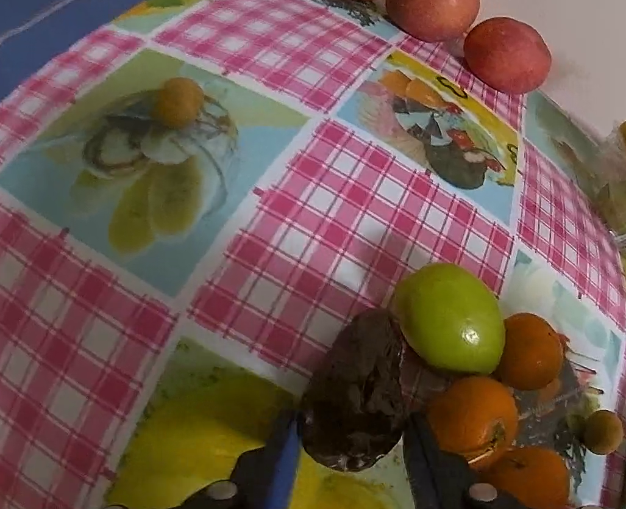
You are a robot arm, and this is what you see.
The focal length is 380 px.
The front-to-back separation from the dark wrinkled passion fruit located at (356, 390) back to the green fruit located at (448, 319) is 2.4 cm.
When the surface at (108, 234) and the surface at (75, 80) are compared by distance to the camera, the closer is the surface at (108, 234).
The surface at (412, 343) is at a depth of 13.2 cm.
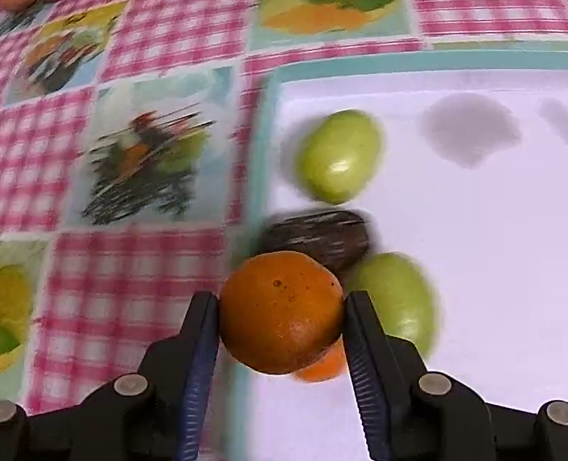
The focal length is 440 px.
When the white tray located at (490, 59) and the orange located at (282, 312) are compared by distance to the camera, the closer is the orange.
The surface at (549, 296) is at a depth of 18.3 cm.
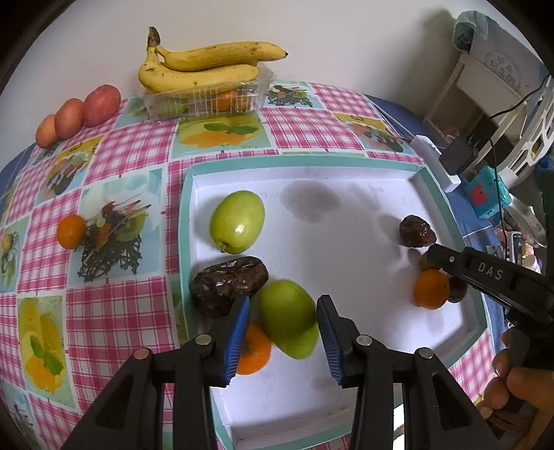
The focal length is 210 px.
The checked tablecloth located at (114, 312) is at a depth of 13.0 cm.
